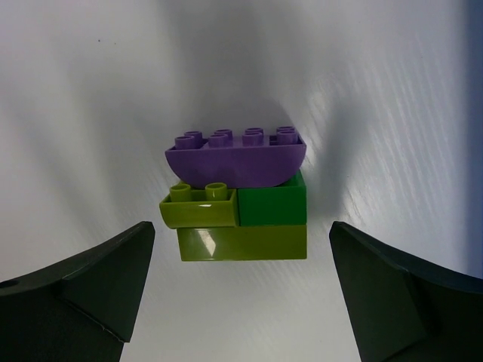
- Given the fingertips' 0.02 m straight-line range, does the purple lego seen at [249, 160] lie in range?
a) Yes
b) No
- b) No
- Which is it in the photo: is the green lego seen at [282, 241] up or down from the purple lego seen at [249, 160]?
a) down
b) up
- a) down
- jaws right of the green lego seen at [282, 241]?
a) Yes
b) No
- b) No
